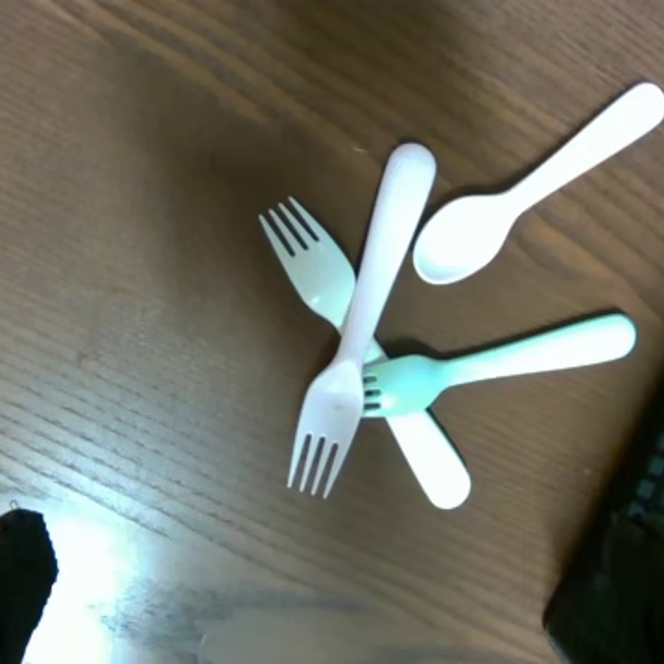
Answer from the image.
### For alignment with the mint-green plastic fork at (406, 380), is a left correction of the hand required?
no

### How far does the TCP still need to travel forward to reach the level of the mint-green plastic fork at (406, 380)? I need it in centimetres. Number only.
15.8

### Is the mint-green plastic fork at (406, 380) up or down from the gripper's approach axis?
down

